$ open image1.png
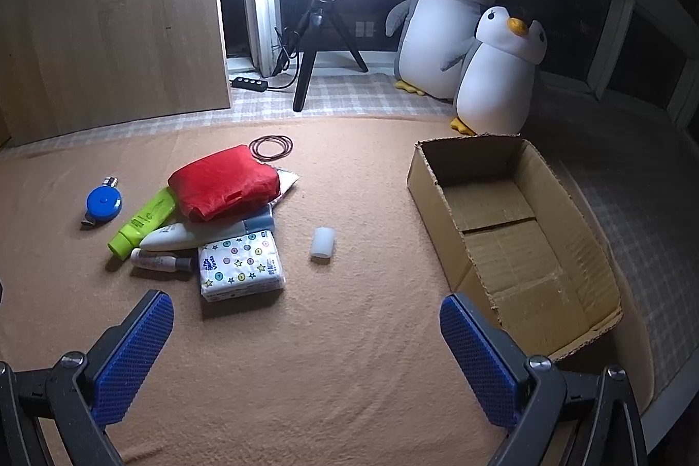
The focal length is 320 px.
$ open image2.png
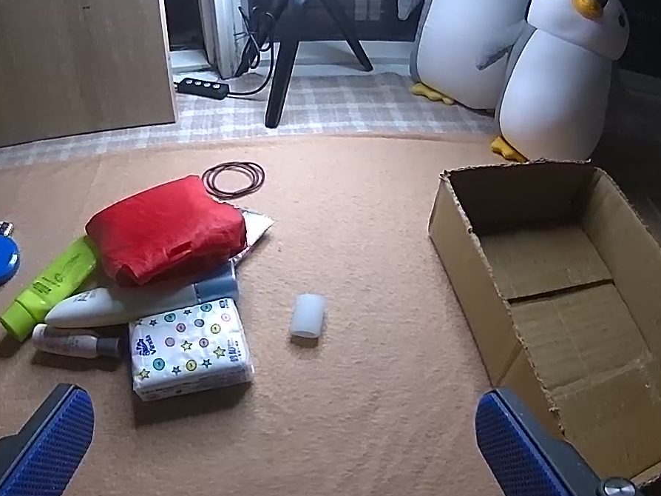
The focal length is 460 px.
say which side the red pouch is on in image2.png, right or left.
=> left
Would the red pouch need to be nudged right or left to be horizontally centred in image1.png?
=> right
